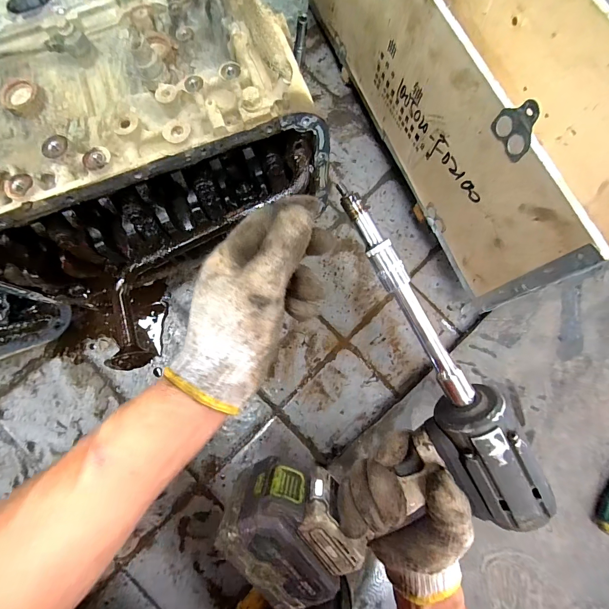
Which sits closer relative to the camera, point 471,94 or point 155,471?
point 155,471

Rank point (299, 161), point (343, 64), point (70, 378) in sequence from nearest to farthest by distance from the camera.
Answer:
1. point (299, 161)
2. point (70, 378)
3. point (343, 64)

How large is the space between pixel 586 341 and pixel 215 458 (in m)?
0.648

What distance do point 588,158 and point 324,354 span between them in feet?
1.480

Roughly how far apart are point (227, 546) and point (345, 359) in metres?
0.307

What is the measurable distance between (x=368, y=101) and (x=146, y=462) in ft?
1.951

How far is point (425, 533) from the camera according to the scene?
28.1cm

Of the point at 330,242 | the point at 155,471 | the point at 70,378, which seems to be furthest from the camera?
the point at 70,378

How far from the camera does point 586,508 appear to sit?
53.1 cm

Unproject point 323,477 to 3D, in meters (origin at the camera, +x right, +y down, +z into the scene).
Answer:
(0.019, 0.170, 0.320)

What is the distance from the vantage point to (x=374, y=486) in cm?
28.1

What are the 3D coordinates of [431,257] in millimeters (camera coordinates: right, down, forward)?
(225, -82, 573)

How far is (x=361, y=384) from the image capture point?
1.737 ft

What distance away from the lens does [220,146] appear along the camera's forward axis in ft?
0.928

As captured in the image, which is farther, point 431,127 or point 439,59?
point 431,127

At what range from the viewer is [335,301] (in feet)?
1.797

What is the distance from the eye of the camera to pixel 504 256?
0.391m

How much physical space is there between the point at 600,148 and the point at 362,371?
0.433 meters

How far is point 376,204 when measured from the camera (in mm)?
580

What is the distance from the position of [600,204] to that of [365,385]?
411 mm

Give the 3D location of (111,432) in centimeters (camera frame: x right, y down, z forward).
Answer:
(-12.6, 8.4, 21.3)

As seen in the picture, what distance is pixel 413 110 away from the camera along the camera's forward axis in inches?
17.60
